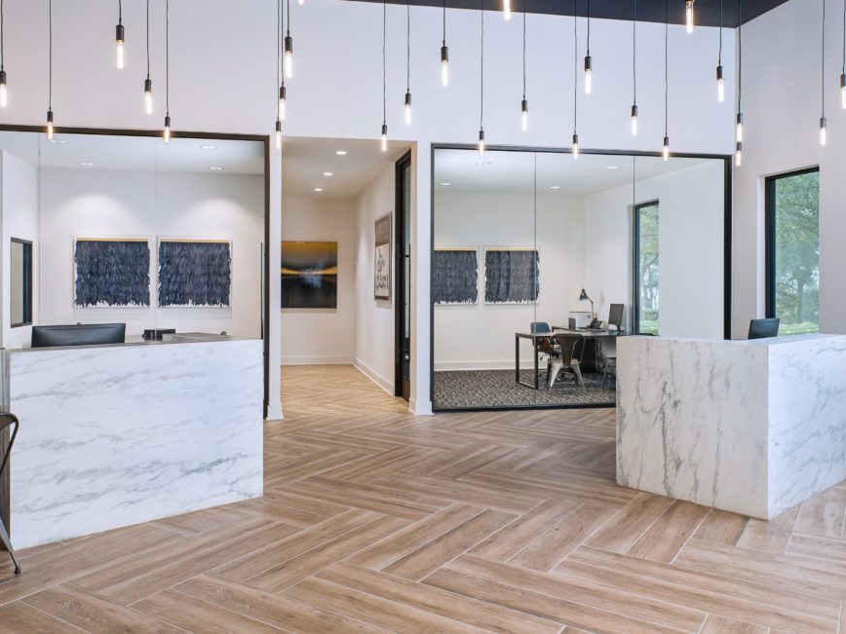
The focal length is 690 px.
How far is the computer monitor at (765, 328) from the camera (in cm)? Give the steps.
Edges: (748, 330), (779, 327)
Physical span ≈ 22.1 cm
Apparent span = √((779 − 748)² + (330 − 327)²) = 31 px
Distance = focal length × physical span ÷ apparent span = 690 × 22.1 ÷ 31 = 491.9 cm
